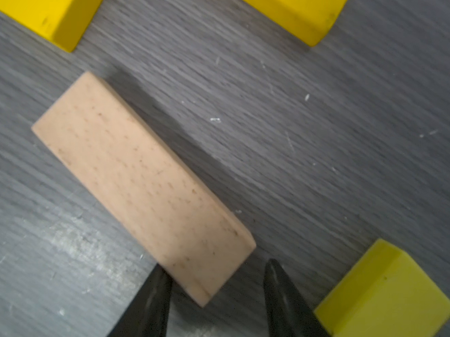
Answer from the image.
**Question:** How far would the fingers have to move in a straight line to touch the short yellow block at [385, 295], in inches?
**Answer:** 2.4 inches

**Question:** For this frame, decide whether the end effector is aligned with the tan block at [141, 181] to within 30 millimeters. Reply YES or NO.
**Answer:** NO

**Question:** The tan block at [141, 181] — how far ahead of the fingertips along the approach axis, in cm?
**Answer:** 0.6 centimeters

